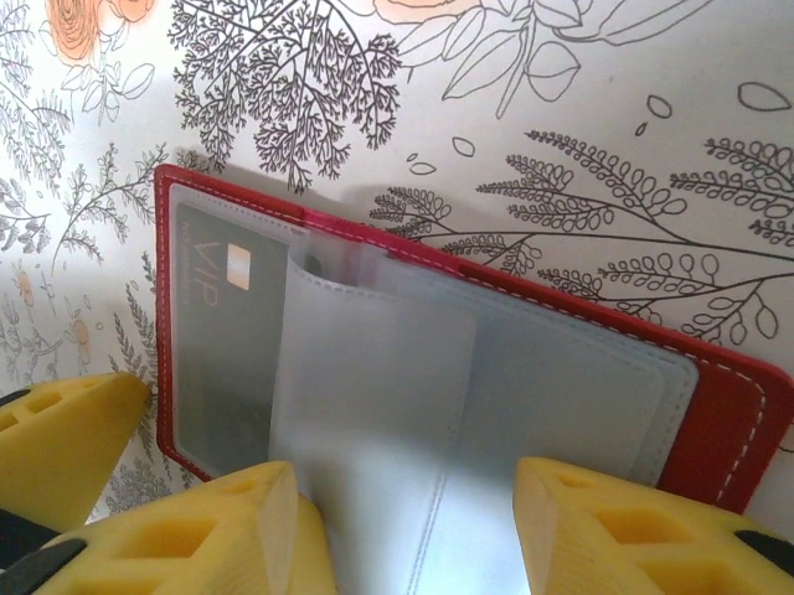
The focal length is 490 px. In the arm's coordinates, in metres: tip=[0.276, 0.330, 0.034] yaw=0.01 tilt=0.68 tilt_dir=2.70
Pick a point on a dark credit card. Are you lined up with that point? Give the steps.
Dark credit card: at (230, 278)
Going straight down, the gripper lands at: (444, 453)
Offset right in the picture ~ -0.067 m
Offset up in the picture ~ 0.035 m
Picture right, in the arm's axes = (cos(yaw), sin(yaw)) = (cos(0.01), sin(0.01)) = (1.000, 0.010)
Picture up, in the arm's axes = (-sin(yaw), cos(yaw)) = (-0.010, 1.000)
Move = offset right * picture right + offset up * picture up = -0.067 * (1.000, 0.010) + 0.035 * (-0.010, 1.000) = (-0.067, 0.034) m
Goal = tip + move = (0.276, 0.330) + (-0.067, 0.034) = (0.209, 0.364) m
Distance to move = sqrt((-0.067)**2 + 0.034**2) = 0.075 m
Lined up (within 0.02 m)? 0.075 >= 0.02, so no
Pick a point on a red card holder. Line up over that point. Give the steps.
Red card holder: at (728, 433)
Going straight down, the gripper lands at: (444, 453)
Offset right in the picture ~ 0.050 m
Offset up in the picture ~ 0.015 m
Picture right, in the arm's axes = (cos(yaw), sin(yaw)) = (cos(0.01), sin(0.01)) = (1.000, 0.010)
Picture up, in the arm's axes = (-sin(yaw), cos(yaw)) = (-0.010, 1.000)
Move = offset right * picture right + offset up * picture up = 0.050 * (1.000, 0.010) + 0.015 * (-0.010, 1.000) = (0.050, 0.015) m
Goal = tip + move = (0.276, 0.330) + (0.050, 0.015) = (0.326, 0.345) m
Distance to move = sqrt(0.050**2 + 0.015**2) = 0.052 m
Lined up to begin with (within 0.02 m)? 0.052 >= 0.02, so no
